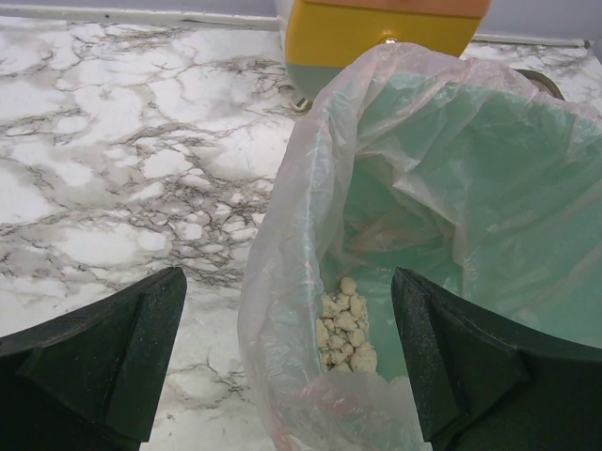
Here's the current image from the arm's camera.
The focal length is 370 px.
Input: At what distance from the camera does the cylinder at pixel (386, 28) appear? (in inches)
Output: Approx. 15.8 inches.
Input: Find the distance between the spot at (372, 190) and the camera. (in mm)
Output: Approx. 296 millimetres.
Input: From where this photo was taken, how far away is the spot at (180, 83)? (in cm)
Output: Approx. 50.9 centimetres.
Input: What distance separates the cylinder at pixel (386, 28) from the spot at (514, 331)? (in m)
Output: Approx. 0.405 metres.
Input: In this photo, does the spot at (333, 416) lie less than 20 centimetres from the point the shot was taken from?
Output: Yes.
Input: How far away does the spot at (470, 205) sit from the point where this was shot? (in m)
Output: Approx. 0.305 metres.
